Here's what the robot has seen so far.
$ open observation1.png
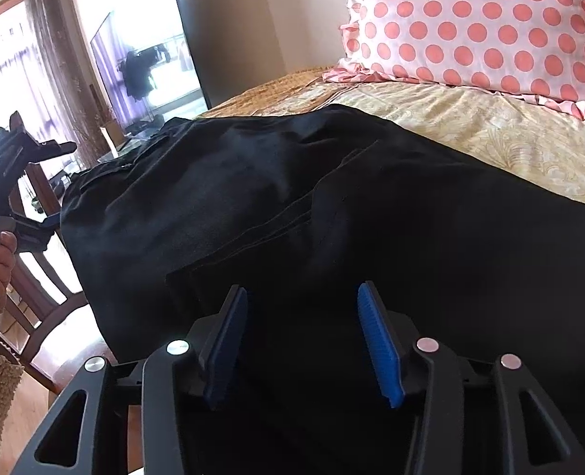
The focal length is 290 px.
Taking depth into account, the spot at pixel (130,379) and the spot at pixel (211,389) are 27 millimeters apart.
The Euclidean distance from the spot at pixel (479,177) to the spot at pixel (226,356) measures 170 millimeters.
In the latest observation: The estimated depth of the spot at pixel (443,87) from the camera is 330 millimeters.
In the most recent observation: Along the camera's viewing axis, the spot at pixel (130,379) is 70 millimeters out.
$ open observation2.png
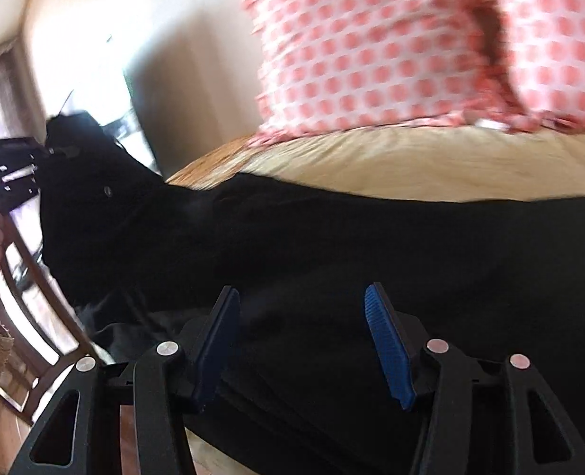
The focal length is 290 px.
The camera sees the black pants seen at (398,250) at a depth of 187 millimeters.
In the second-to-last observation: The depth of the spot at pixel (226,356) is 86 millimeters.
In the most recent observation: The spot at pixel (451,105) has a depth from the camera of 349 millimeters.
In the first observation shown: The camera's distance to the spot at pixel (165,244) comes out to 178 millimeters.
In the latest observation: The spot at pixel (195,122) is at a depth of 885 millimeters.
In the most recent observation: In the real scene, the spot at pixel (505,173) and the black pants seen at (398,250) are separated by 155 millimeters, point to point.
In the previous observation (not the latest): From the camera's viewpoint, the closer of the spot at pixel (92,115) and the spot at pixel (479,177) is the spot at pixel (479,177).
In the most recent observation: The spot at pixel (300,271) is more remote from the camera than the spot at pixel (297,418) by 88 millimeters.
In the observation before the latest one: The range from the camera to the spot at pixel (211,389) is 68 millimeters.
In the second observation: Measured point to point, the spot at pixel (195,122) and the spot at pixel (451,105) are 798 millimeters apart.
